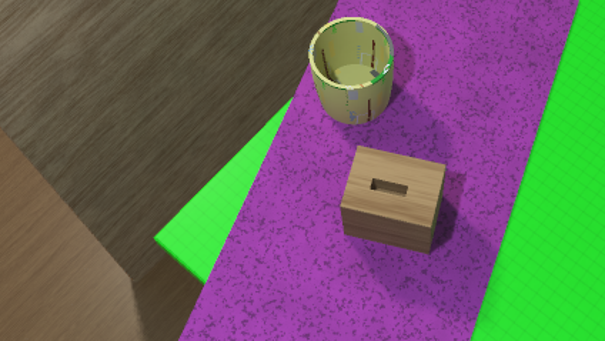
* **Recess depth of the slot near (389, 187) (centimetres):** 2 centimeters
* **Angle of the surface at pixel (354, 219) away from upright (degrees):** 0 degrees
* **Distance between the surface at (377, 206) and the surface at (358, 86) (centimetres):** 13 centimeters
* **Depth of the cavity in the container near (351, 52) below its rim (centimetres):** 9 centimeters
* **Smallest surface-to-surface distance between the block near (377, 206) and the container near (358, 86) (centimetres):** 6 centimeters
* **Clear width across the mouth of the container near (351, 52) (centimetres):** 8 centimeters
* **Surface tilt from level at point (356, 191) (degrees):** 0 degrees
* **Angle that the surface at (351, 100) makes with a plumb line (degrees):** 1 degree
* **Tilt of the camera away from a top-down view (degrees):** 25 degrees
